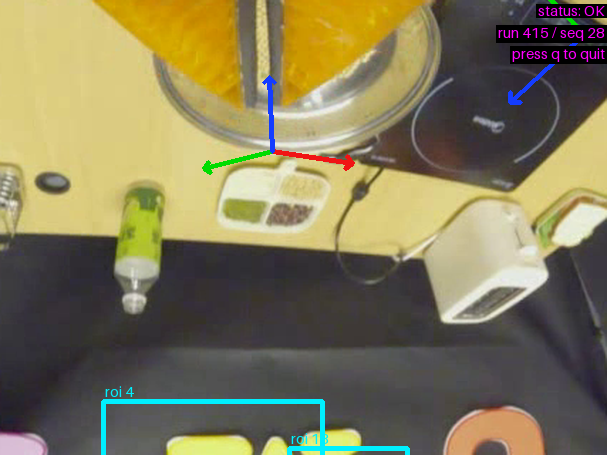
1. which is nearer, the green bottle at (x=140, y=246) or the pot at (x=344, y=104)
The pot sits closer.
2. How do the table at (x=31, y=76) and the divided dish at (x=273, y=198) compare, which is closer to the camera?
The table is the nearer one.
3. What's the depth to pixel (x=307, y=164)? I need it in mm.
I'd estimate 656 mm.
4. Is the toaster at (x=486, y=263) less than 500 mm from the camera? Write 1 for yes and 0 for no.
0
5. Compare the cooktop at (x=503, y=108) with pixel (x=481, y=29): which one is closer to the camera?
Pixel (x=481, y=29) is closer to the camera.
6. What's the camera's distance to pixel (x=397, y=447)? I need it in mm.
It's roughly 752 mm from the lens.
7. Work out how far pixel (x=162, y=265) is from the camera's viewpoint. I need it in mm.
About 859 mm.
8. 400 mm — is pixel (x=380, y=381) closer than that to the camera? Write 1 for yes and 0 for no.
0
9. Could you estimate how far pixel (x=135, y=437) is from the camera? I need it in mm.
It's 668 mm away.
